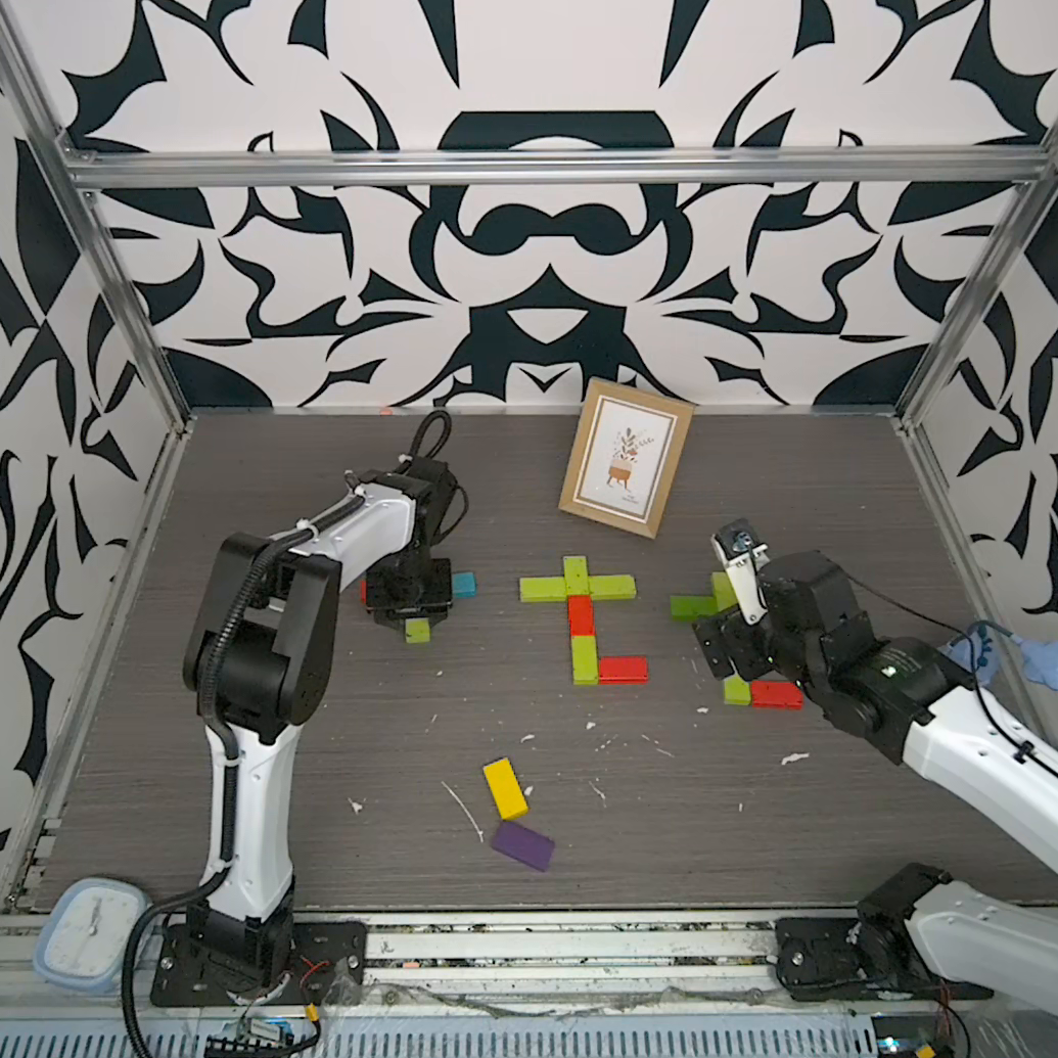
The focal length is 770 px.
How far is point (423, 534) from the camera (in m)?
0.80
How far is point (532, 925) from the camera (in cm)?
79.1
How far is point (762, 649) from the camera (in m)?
0.71
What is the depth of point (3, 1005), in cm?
73.5
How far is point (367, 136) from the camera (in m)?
0.93
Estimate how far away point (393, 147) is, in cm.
93.7
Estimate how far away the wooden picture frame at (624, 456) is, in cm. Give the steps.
Edge pixels: (603, 523), (644, 388)
Physical span ≈ 19.4 cm
Span in the image = √((644 - 603)² + (523 - 388)²) = 141 px
Distance = focal length × physical span / span in the image = 770 × 19.4 / 141 = 105.9 cm
